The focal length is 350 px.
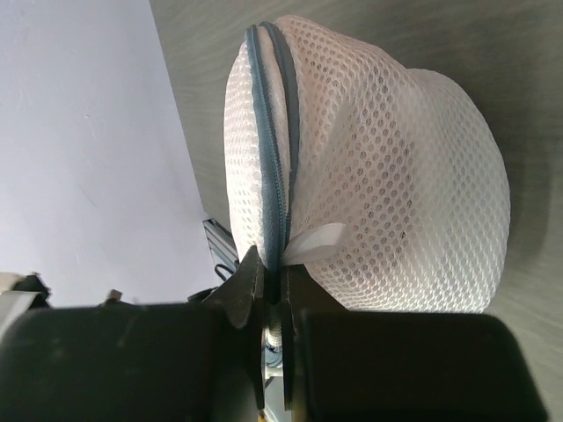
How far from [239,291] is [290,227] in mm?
32

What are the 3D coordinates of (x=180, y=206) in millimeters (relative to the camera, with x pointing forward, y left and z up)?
(792, 235, 10)

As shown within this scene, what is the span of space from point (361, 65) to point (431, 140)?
0.041 metres

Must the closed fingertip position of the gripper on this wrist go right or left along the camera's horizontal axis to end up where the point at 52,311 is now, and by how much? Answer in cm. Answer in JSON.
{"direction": "left", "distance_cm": 2.1}

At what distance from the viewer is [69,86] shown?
633 millimetres

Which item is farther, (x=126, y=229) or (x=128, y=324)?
(x=126, y=229)

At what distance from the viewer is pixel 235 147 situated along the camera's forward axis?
13.5cm

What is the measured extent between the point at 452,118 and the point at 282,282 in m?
0.101

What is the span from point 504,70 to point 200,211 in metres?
0.725

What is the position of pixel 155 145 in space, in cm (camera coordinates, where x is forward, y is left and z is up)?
(73.0, 27.1, 13.9)

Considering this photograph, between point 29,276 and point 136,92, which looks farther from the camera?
point 136,92

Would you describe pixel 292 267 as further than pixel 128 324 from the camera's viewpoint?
Yes

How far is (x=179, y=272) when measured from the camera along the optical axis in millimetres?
837

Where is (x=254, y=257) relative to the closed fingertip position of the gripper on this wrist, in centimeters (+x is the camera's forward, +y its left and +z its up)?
(-2.7, 0.7, 0.1)

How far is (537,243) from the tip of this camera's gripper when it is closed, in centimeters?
13.5

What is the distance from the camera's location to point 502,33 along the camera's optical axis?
6.18 inches

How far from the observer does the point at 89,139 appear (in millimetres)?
671

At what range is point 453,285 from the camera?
14.8 centimetres

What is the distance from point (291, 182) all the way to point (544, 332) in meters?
0.174

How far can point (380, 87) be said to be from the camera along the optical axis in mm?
127

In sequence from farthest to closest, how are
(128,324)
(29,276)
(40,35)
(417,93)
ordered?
(40,35)
(29,276)
(417,93)
(128,324)

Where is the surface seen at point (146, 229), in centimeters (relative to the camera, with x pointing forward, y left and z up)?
(77.0, 30.6, -4.1)

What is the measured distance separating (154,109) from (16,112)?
23.6 centimetres

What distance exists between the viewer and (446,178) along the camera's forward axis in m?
0.139

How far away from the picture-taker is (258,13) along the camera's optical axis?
13.07 inches

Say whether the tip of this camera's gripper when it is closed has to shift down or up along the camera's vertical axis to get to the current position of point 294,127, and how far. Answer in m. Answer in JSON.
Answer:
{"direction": "up", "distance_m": 0.046}

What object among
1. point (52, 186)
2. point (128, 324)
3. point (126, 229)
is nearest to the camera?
point (128, 324)
